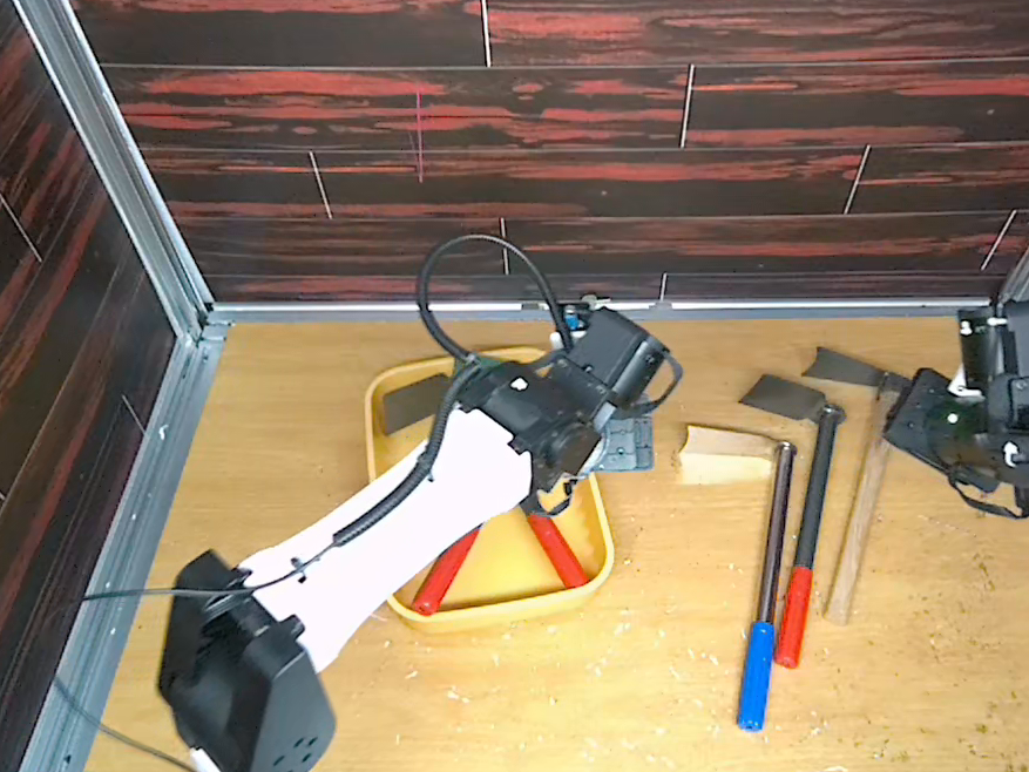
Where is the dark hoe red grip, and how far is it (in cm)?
(791, 395), 110.2 cm
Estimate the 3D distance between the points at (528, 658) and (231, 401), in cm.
54.3
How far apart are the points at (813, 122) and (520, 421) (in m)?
0.651
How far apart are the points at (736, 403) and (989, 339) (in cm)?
52.7
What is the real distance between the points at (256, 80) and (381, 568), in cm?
71.1
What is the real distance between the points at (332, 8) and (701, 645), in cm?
77.7
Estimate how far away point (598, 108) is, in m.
0.992
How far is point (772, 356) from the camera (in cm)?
116.6
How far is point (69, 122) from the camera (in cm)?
98.0
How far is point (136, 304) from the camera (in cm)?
111.7
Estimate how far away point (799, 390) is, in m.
1.106
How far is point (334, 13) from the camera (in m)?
0.899
